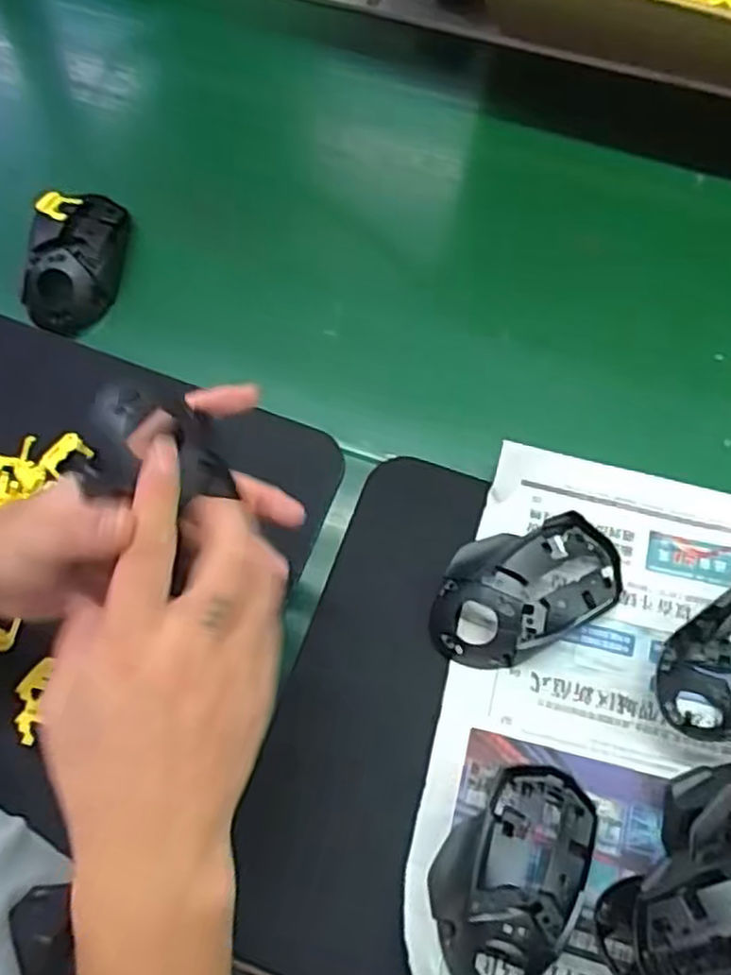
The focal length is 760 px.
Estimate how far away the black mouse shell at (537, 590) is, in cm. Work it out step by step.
Edges: (432, 643), (608, 539)
Real size ≈ 12.1 cm
Size in pixels = sqrt((608 - 432)^2 + (643 - 539)^2) = 204 px
Depth = focal length * real size / size in pixels = 760 * 12.1 / 204 = 45.1 cm
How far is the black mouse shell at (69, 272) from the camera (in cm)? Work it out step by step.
Edges: (89, 193), (67, 337)
Real size ≈ 10.7 cm
Size in pixels = sqrt((89 - 67)^2 + (337 - 193)^2) = 146 px
Depth = focal length * real size / size in pixels = 760 * 10.7 / 146 = 55.7 cm
